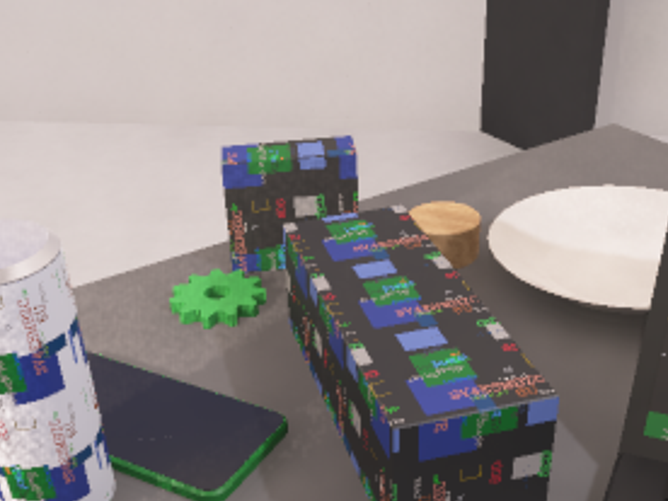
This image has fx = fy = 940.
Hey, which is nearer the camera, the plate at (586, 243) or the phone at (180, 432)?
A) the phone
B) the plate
A
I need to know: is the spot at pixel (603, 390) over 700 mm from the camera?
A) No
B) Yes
A
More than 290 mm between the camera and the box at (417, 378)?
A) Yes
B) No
A
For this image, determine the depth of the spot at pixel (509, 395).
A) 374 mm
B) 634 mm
A
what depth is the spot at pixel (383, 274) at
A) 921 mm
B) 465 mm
B
